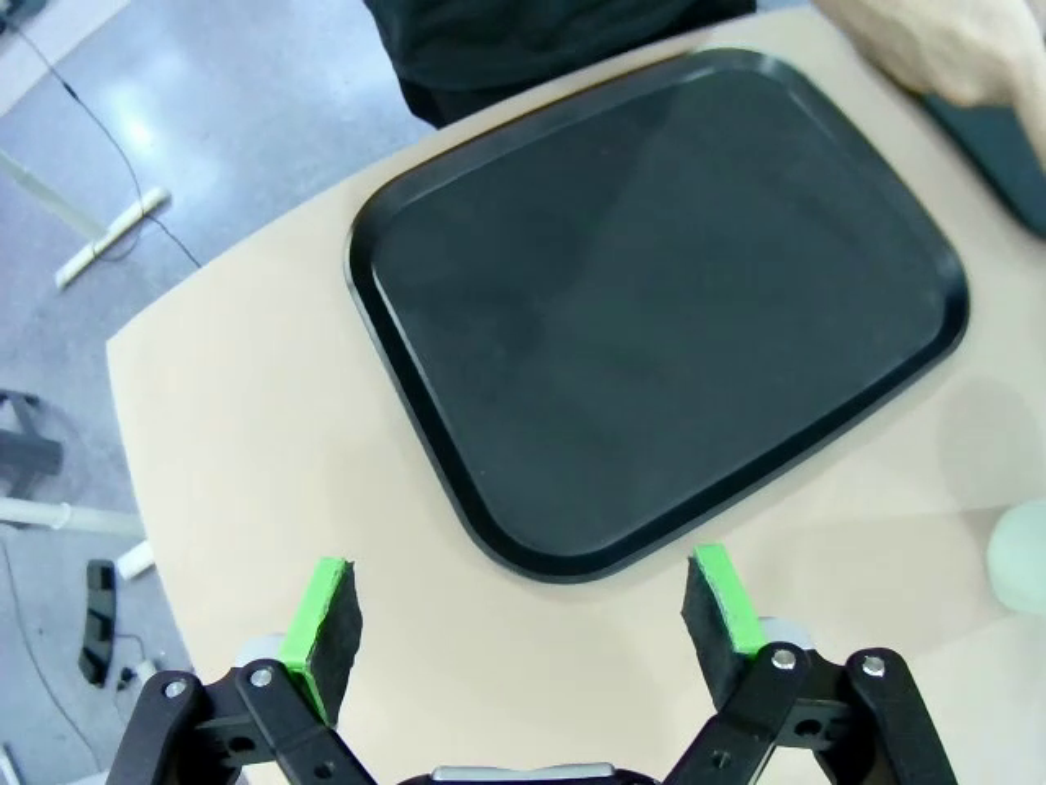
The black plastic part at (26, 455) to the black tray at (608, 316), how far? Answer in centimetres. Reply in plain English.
Just about 169.0 cm.
